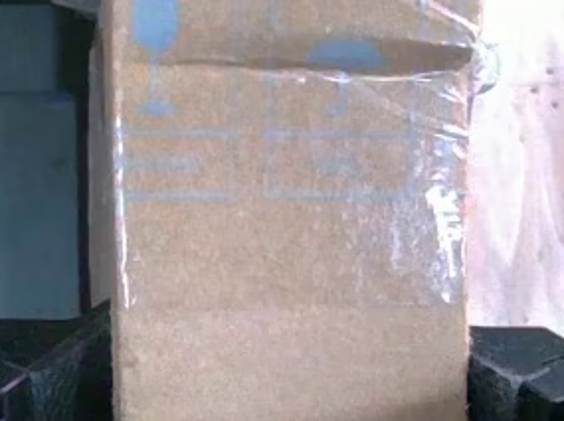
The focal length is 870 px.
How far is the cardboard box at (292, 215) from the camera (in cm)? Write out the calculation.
Actual span ~ 5.0 cm
Opposite edges: (113, 215), (462, 215)
Span in the image = 462 - 113 = 349 px
Distance from the camera = focal length * actual span / span in the image = 870 * 5.0 / 349 = 12.5 cm
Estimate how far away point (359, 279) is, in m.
0.12
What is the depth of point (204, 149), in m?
0.12
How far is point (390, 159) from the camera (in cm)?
12.3
